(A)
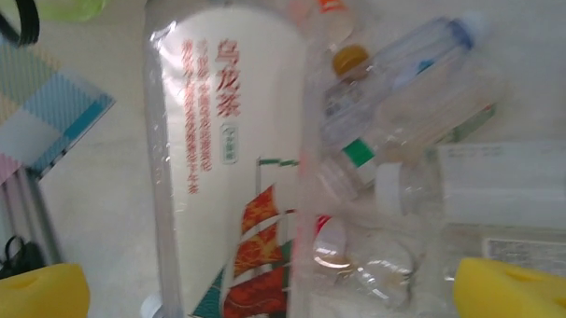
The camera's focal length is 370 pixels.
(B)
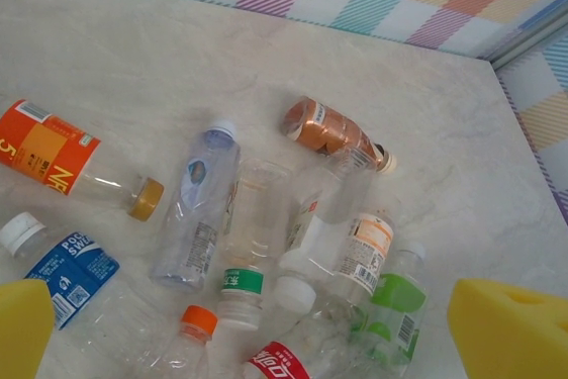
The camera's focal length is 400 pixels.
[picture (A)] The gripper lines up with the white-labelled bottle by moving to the right.
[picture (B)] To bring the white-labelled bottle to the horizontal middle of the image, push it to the right.
